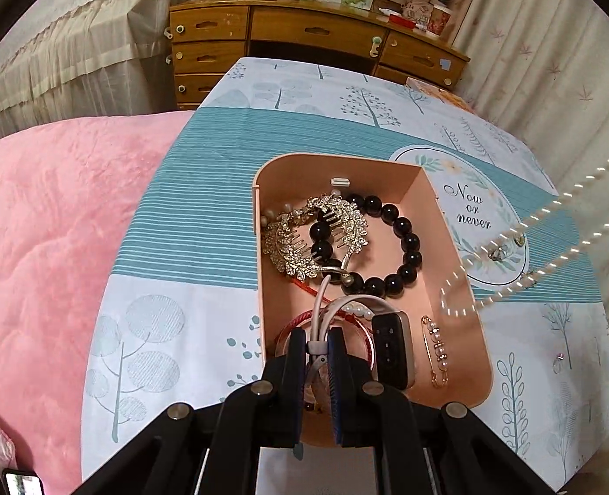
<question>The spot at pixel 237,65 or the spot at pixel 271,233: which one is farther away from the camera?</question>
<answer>The spot at pixel 237,65.</answer>
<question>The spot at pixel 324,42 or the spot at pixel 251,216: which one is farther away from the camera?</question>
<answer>The spot at pixel 324,42.</answer>
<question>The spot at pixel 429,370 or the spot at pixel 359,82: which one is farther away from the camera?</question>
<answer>The spot at pixel 359,82.</answer>
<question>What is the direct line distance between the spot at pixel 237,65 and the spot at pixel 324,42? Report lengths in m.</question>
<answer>Around 0.646 m.</answer>
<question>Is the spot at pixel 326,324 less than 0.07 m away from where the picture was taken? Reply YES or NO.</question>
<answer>NO.</answer>
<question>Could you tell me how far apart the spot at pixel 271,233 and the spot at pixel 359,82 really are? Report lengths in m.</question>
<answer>Around 0.364 m.</answer>
